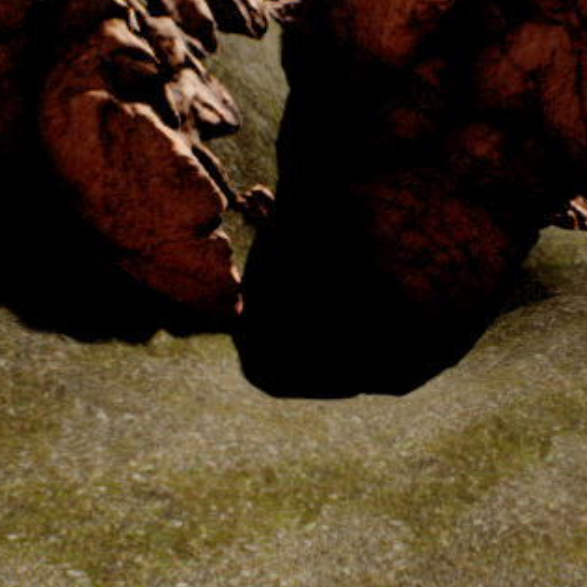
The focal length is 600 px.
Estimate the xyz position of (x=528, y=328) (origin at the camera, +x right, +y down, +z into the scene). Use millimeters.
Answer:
(3964, 598, 9510)

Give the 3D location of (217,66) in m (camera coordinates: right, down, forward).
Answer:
(-1.38, -4.40, 12.05)

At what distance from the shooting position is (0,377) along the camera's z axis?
25.4ft

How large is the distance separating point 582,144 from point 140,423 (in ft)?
36.2

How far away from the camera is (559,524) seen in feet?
19.9

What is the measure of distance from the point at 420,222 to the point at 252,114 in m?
3.88

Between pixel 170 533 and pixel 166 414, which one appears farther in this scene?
pixel 166 414

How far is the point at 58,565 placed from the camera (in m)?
5.78

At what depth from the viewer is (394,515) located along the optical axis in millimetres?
6433

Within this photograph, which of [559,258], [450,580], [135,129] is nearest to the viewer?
[450,580]

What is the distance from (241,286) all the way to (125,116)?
2880mm

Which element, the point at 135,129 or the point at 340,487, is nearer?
the point at 340,487

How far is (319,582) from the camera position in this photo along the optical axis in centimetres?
573

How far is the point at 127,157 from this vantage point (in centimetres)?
907

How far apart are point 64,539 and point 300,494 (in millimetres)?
2312

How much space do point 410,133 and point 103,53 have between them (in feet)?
21.6

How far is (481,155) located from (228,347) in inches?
268

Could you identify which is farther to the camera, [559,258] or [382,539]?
[559,258]

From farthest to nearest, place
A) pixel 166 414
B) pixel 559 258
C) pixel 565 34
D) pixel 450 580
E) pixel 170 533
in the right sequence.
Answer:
pixel 565 34
pixel 559 258
pixel 166 414
pixel 170 533
pixel 450 580

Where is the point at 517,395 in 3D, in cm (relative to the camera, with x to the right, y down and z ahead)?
(314, 144, 791)

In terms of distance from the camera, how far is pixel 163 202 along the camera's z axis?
9147mm

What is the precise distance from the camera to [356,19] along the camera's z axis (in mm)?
14037

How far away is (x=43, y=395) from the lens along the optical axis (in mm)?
7632
